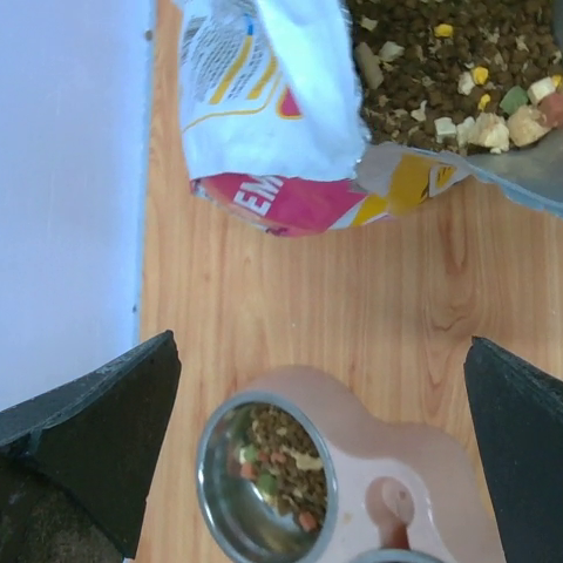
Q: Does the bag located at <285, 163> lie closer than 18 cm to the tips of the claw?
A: Yep.
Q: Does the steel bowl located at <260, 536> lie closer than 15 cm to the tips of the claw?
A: Nope.
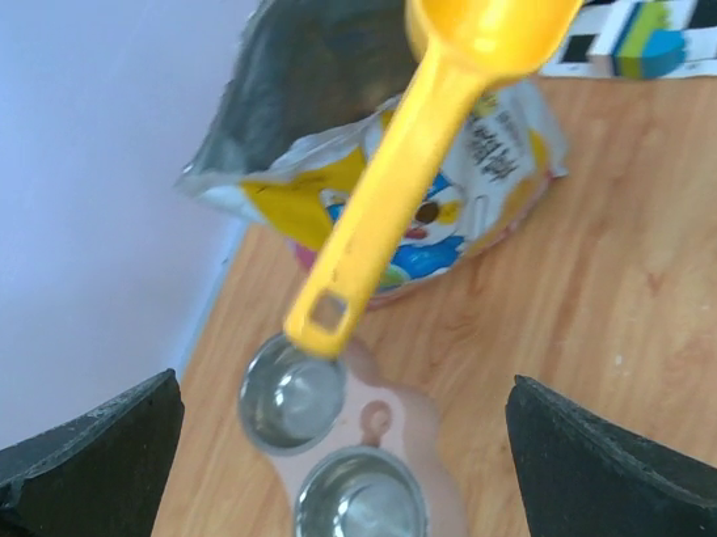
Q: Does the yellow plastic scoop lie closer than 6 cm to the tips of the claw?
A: Nope.
